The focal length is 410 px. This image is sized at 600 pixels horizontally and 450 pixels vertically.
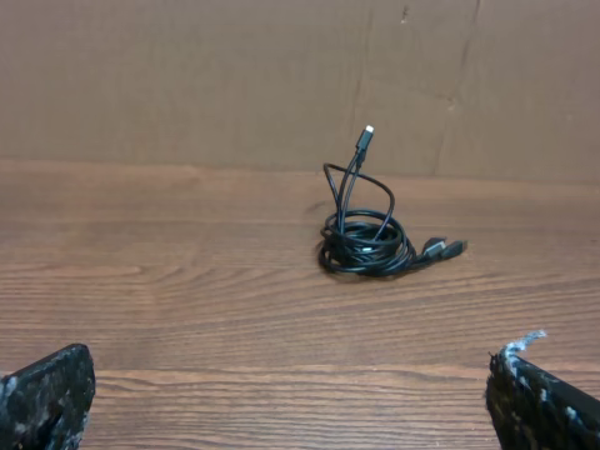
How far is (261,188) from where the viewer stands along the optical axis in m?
0.559

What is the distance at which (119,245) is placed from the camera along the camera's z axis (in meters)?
0.414

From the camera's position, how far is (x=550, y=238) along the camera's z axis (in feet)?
1.667

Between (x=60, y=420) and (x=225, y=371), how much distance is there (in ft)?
0.725

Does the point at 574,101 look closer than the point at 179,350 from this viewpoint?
No

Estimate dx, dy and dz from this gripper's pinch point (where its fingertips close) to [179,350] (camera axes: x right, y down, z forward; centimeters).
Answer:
(-9.0, 6.1, 21.1)

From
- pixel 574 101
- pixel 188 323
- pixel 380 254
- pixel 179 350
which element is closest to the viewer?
pixel 179 350

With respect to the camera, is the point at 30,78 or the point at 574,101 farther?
the point at 574,101

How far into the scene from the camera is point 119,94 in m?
0.546

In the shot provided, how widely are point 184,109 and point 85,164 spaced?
0.542 ft

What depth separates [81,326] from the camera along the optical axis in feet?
1.037

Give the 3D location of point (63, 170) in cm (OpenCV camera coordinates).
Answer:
(-32.6, -7.5, 55.2)

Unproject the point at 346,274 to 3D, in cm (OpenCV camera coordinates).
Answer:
(4.7, 5.0, 40.9)

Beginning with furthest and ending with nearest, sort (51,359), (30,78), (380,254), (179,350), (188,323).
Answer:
(30,78)
(380,254)
(188,323)
(179,350)
(51,359)

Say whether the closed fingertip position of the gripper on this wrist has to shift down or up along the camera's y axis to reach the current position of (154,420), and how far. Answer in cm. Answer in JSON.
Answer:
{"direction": "down", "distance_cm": 9.1}

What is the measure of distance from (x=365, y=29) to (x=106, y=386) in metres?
0.505

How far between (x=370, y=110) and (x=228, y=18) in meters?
0.230

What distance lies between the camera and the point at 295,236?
459mm

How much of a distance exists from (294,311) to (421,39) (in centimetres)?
41.9

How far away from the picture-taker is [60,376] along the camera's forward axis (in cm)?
8.1

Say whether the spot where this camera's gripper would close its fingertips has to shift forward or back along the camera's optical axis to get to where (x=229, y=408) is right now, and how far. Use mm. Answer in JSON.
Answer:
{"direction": "forward", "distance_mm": 174}

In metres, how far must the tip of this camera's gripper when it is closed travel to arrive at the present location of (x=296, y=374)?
0.215

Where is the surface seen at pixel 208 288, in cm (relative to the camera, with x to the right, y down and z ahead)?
(-8.4, 5.8, 37.0)

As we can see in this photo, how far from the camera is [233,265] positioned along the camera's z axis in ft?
1.325

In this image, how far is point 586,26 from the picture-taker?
56.5 cm

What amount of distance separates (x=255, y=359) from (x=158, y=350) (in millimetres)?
74

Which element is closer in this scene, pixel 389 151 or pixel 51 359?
pixel 51 359
